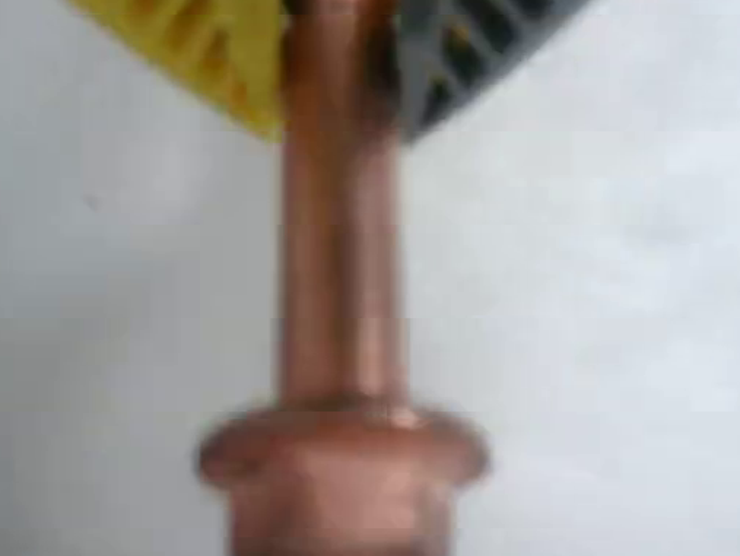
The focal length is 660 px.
Camera distance of the spot at 533,493 (cm)? Round it. 19 cm from the camera.
The spot at 569,78 — depth (cm)? Round it. Roughly 17 cm from the viewpoint.
Find the distance between the copper bolt at pixel 342,361 and the camera. Give it in cm. Round it. Around 8 cm.
From this vantage point, how far off is the spot at 562,253 (cm)? Round it. 18 cm.
Say the depth of the spot at 495,413. Give it in cm. Round it. I'd say 18 cm.
At what distance from the camera does the spot at 168,534 appear (cm)? Round it. Close to 19 cm.
Please give distance of the copper bolt at pixel 342,361 from the spot at 168,534. Give it in cm. Round it. About 14 cm, straight-line.
